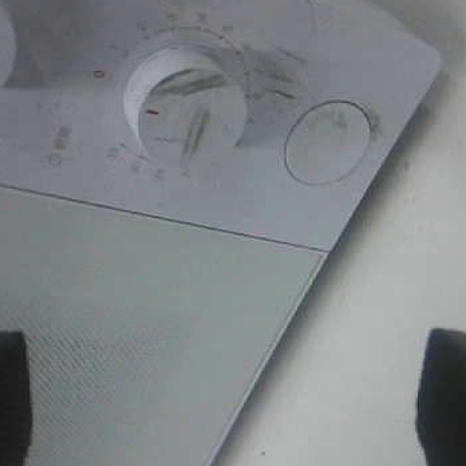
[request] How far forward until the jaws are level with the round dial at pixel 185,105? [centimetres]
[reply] 10.0 cm forward.
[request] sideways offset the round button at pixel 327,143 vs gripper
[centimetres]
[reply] Should be 4.2 cm right.
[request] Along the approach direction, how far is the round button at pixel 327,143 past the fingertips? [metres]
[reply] Approximately 0.139 m.
